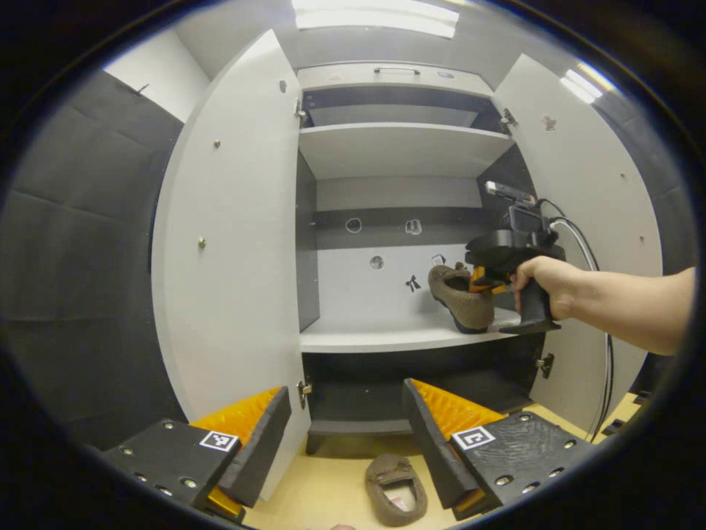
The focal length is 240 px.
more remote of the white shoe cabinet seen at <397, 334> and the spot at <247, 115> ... the white shoe cabinet seen at <397, 334>
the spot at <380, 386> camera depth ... 49 cm
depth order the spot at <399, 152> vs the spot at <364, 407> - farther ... the spot at <399, 152>
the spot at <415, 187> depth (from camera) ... 66 cm
